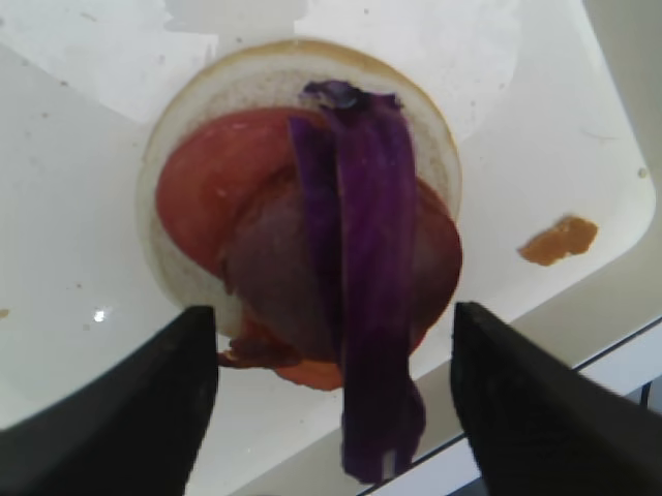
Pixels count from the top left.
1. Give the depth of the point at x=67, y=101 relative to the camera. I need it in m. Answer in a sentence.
The z-distance from the camera to the point at x=67, y=101 is 0.136 meters.
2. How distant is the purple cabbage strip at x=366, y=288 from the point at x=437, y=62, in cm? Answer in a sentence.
The distance separating the point at x=437, y=62 and the purple cabbage strip at x=366, y=288 is roughly 7.5 centimeters.
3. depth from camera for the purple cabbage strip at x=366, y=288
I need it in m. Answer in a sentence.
The purple cabbage strip at x=366, y=288 appears at a camera distance of 0.105 meters.
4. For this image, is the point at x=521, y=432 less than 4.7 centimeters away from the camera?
No.
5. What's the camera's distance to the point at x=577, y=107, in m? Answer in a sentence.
The distance from the camera to the point at x=577, y=107 is 0.157 meters.
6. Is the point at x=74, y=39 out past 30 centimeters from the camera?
No.
